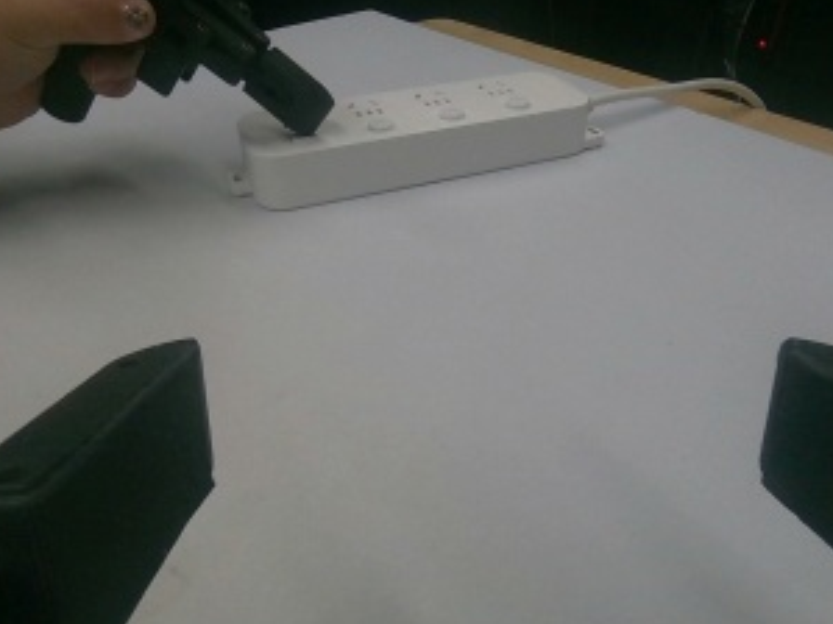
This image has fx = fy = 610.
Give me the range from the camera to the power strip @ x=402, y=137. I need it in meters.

0.322 meters, roughly.

